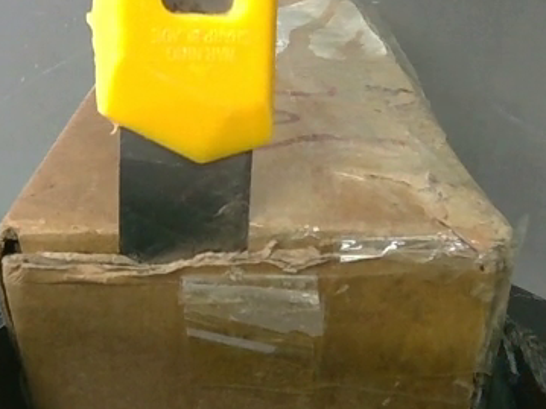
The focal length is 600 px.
The point at 187,119 is at a depth of 7.2 cm.
The point at 35,164 is at a depth of 46.6 cm.
The point at 234,6 is at a depth of 6.8 cm.
The point at 425,55 is at a depth of 27.9 cm.
The point at 199,38 is at a depth of 6.8 cm.
The point at 175,294 is at a depth of 7.8 cm.
